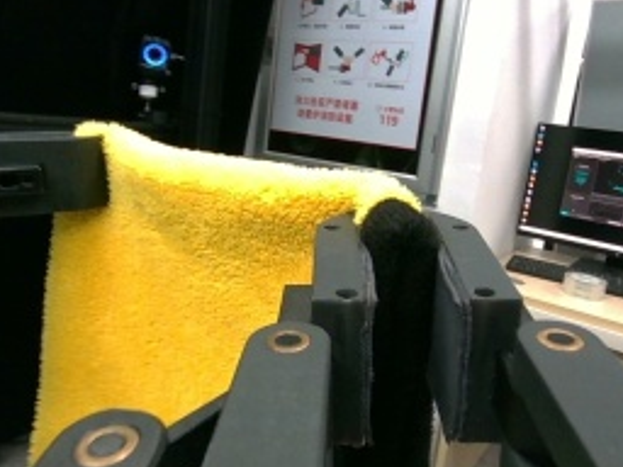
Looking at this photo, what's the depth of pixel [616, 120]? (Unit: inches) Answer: Around 64.5 in.
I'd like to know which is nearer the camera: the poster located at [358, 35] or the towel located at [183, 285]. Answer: The towel is in front.
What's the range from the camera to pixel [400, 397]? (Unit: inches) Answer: I'd estimate 3.6 in.
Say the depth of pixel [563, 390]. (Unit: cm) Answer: It's roughly 5.9 cm from the lens.
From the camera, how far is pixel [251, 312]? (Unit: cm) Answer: 14.8 cm from the camera.
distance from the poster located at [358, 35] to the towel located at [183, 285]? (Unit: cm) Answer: Just about 139.9 cm.
